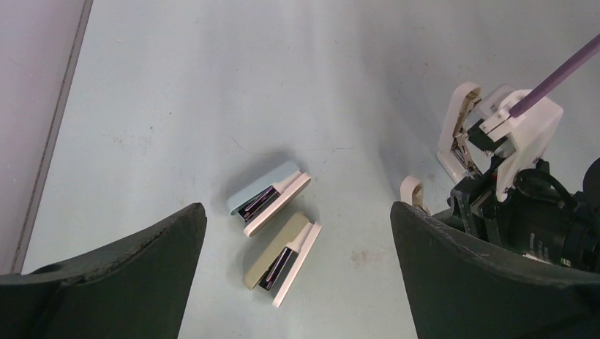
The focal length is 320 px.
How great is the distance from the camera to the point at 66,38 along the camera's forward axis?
494 millimetres

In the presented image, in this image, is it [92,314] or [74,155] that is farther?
[74,155]

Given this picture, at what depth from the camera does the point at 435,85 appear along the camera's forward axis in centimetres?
47.2

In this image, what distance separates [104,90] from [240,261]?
30.7cm

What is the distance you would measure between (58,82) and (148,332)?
0.528 metres

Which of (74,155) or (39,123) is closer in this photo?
(74,155)

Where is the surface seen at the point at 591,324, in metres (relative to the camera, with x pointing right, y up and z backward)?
(0.047, -0.025, -0.050)

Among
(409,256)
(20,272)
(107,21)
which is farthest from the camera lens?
(107,21)

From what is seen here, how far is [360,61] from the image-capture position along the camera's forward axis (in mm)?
480

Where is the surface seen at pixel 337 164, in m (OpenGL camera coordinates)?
(0.050, 0.006, -0.420)

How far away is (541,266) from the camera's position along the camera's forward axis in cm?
7.3

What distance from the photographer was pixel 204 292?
359 mm

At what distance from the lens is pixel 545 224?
0.223 metres

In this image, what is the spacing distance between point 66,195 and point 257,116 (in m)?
0.258

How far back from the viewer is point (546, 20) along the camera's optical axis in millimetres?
530

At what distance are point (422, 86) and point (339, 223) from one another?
247 millimetres

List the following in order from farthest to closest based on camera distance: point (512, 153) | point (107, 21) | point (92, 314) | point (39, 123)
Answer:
point (107, 21), point (39, 123), point (512, 153), point (92, 314)

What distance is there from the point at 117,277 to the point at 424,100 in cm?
46.5

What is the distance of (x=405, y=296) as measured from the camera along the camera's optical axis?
0.368 meters

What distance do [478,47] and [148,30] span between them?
52.0 centimetres

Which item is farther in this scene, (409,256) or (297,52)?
(297,52)

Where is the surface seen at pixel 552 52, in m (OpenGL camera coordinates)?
(0.414, 0.192, -0.506)

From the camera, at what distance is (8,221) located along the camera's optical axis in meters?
0.389
